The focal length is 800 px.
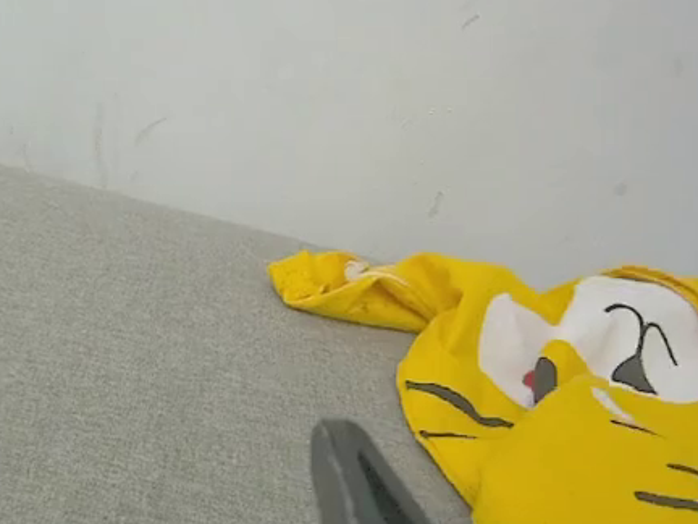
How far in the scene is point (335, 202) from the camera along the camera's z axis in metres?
0.639

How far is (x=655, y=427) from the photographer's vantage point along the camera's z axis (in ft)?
0.961

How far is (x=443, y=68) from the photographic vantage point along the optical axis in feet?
1.962

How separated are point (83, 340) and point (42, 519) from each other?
3.71 inches

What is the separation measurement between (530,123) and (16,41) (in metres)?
0.376

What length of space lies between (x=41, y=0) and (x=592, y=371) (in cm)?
44.0

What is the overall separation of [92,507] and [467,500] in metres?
0.126

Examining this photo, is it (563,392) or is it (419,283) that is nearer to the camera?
(563,392)

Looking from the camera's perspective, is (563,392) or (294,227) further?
(294,227)

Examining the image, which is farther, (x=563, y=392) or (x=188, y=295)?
(x=188, y=295)

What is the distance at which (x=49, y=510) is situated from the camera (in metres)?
0.216

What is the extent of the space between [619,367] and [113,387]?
21.0 centimetres

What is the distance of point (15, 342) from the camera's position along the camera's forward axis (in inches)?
11.01

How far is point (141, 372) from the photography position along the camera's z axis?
286mm

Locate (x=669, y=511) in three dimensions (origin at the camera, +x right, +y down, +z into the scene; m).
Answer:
(0.088, 0.070, 0.240)

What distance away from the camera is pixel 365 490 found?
0.299 feet

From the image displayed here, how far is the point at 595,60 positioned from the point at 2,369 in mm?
475

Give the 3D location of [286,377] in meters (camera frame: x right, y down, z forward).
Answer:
(-0.025, 0.046, 0.315)

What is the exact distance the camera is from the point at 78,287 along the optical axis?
331mm

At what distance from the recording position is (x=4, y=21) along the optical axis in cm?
55.9

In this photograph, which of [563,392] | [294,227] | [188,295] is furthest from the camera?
[294,227]

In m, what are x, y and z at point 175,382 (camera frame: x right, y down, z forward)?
(-0.063, 0.044, 0.287)

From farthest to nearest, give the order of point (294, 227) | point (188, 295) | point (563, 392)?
point (294, 227), point (188, 295), point (563, 392)
